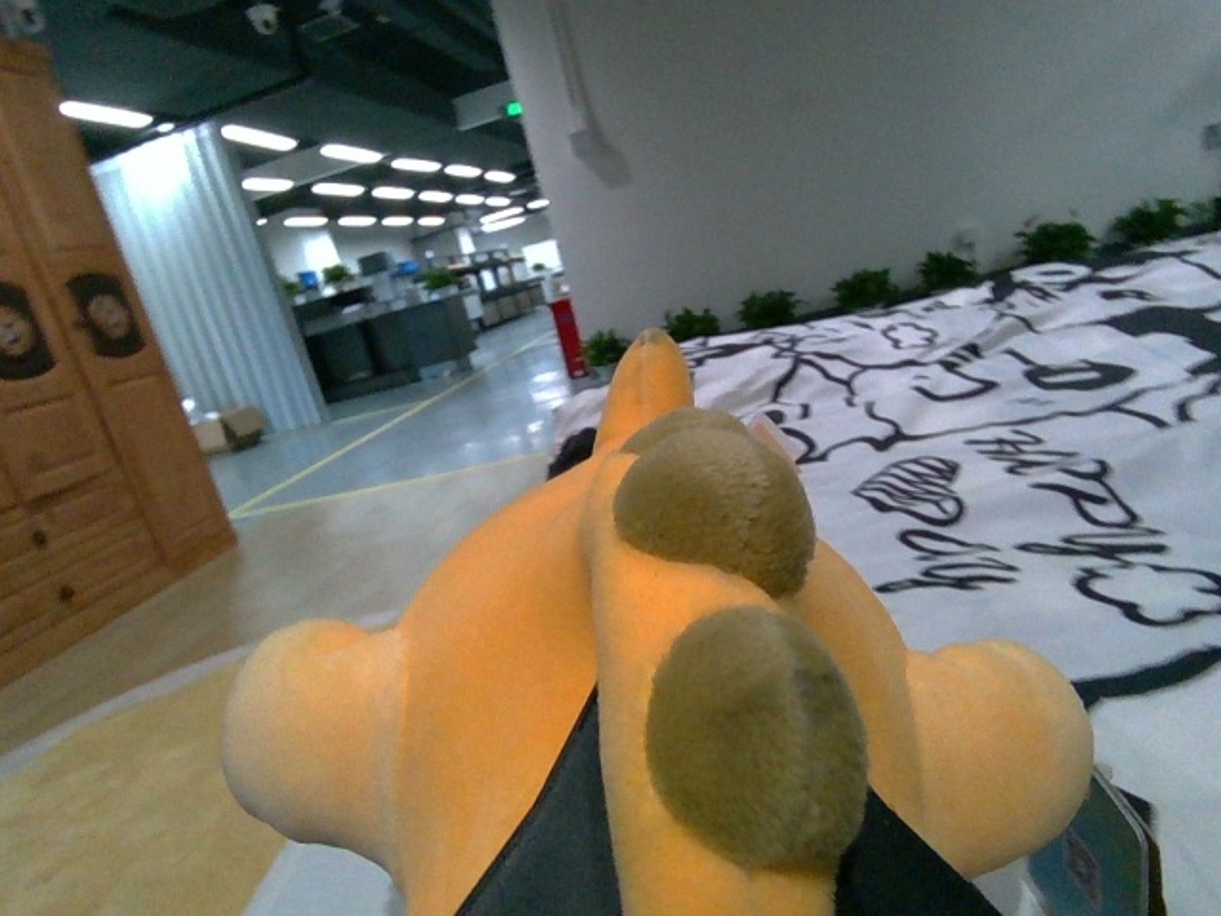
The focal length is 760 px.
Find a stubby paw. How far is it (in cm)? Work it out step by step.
Location: (756, 733)
Edges: (756, 607), (756, 867)
Size in pixels = 867 − 607 = 260 px
Physical size ≈ 2.1 cm
Distance from the camera = focal length × physical size ÷ size in pixels = 760 × 2.1 ÷ 260 = 6.1 cm
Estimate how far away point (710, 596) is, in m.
0.073
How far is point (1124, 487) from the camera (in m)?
0.484
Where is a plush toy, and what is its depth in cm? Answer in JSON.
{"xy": [641, 634], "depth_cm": 7.2}
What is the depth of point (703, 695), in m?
0.062
